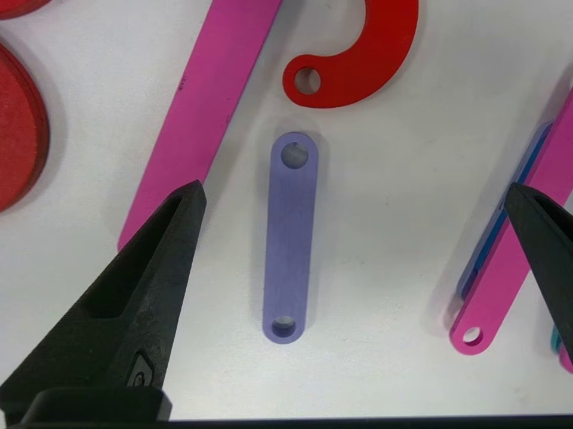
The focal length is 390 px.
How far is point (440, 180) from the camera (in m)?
0.162
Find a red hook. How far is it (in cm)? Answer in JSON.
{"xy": [363, 56], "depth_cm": 13.8}
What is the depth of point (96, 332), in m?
0.069
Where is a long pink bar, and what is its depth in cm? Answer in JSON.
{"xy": [208, 106], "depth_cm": 13.0}
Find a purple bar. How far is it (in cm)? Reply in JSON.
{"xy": [289, 238], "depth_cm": 15.1}
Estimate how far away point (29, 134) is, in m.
0.129
